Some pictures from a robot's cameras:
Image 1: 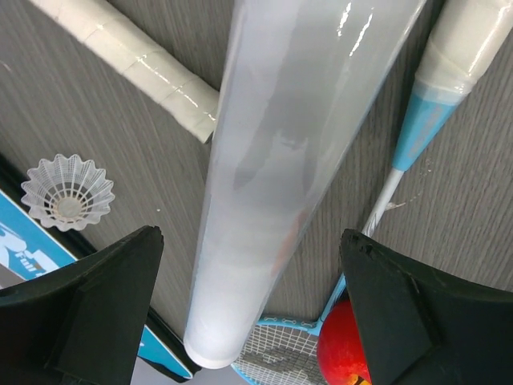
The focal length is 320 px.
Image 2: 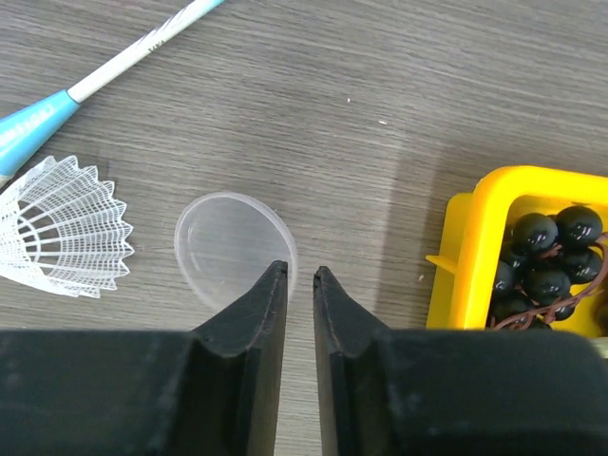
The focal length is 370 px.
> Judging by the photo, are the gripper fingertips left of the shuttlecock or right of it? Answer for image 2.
Right.
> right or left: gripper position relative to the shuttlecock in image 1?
Right.
